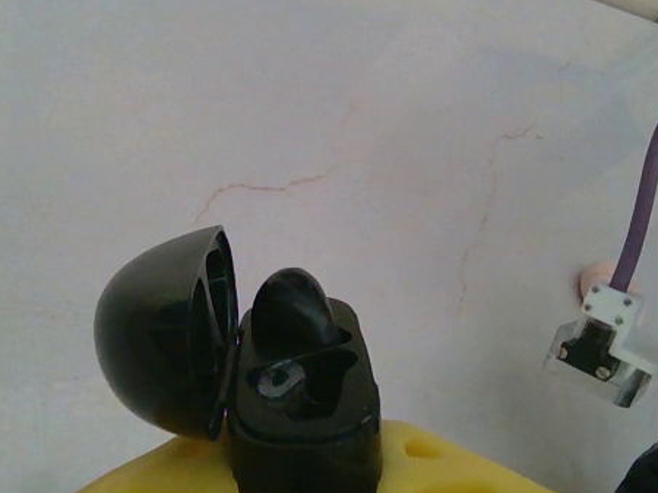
[request] From the camera, how far is pixel column 625, row 12? Round it. Reply in plain English.
[reply] Roughly 72 centimetres from the viewpoint.
[request] From the camera, how far is pixel column 116, row 250? Round it. Reply in plain English.
[reply] Roughly 25 centimetres from the viewpoint.
[request] From the camera, how far is pixel column 262, row 416? Round it. Reply in plain English.
[reply] Roughly 7 centimetres from the viewpoint.
